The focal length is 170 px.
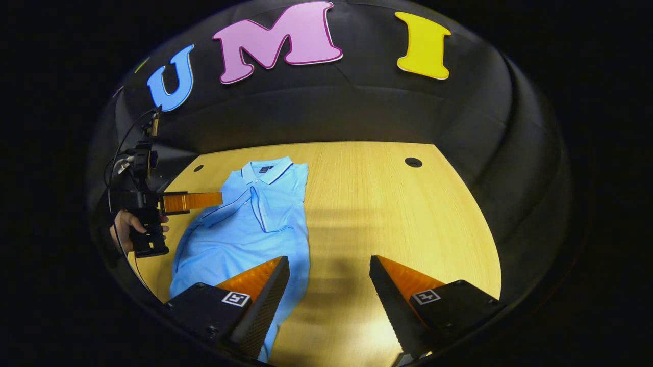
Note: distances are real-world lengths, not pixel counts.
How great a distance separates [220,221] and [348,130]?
20.07 inches

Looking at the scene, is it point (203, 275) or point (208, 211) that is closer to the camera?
point (203, 275)

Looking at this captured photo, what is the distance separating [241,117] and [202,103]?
20.4cm

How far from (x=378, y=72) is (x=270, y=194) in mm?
488

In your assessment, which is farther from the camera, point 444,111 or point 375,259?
point 444,111

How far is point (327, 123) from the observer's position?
516mm

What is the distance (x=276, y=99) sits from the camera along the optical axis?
43.6 centimetres

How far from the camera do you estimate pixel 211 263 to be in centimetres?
23.2

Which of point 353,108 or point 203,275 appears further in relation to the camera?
point 353,108

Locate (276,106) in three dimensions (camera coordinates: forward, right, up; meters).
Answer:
(0.459, -0.168, 0.304)

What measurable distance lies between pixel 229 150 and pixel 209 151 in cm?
12.3

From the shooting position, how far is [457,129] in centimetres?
41.0

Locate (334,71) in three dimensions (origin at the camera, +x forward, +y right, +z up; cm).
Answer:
(34.8, 2.0, 37.0)

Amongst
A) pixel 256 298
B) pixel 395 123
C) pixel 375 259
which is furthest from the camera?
pixel 395 123

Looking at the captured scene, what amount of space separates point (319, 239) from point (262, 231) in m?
0.120

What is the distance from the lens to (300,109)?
47.2 centimetres

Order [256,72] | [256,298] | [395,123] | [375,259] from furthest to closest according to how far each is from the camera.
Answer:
[395,123], [256,72], [375,259], [256,298]

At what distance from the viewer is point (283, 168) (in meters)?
0.474

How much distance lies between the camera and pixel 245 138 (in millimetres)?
585

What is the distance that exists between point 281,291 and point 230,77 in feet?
2.025

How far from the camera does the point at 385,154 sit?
1.642 ft

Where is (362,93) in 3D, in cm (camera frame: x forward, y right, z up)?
(40.3, 10.4, 31.9)

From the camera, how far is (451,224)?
0.910ft
